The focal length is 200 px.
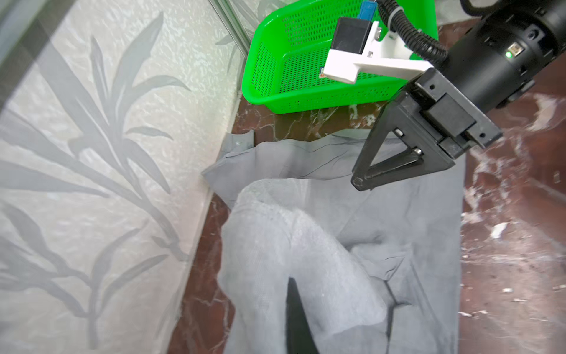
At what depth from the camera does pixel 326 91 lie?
0.376 metres

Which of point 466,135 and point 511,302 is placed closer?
point 466,135

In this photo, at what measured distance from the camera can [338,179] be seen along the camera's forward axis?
0.385m

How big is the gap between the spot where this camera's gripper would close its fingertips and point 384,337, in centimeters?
30.9

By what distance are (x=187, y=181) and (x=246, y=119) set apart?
222 mm

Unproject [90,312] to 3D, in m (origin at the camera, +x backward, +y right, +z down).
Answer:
(-0.343, -0.331, 0.220)

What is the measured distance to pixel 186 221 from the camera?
503 mm

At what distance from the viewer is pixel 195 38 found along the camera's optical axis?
49.6 cm

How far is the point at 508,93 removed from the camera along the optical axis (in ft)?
0.488

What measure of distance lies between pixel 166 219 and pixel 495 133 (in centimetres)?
53.5

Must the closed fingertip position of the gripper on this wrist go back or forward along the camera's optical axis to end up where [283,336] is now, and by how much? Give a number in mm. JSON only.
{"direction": "back", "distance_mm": 26}

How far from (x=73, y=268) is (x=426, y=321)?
0.547 metres

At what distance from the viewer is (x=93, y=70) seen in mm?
328

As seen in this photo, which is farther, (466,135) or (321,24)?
(321,24)

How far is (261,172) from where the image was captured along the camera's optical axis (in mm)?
427

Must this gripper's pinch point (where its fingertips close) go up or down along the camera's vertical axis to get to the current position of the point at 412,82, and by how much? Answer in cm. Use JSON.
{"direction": "up", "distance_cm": 12.3}

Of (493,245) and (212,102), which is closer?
(493,245)

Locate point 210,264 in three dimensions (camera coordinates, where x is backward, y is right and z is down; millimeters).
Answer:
(-457, -164, 190)

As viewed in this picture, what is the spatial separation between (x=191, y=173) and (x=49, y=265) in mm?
276

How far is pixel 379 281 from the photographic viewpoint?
32.2cm

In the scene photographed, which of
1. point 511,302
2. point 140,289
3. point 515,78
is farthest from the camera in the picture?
point 140,289

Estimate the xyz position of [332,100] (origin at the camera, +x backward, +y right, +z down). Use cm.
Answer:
(-42.5, 10.8, -15.2)

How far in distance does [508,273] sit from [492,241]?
4.0 cm

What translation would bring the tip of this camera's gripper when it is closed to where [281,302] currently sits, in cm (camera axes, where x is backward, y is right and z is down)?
(1.9, 0.1, -0.7)

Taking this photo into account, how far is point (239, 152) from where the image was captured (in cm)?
43.2

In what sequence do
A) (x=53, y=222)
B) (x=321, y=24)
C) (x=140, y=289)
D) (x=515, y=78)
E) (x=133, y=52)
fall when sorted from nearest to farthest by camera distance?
1. (x=515, y=78)
2. (x=53, y=222)
3. (x=133, y=52)
4. (x=140, y=289)
5. (x=321, y=24)

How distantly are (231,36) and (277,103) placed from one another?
320 mm
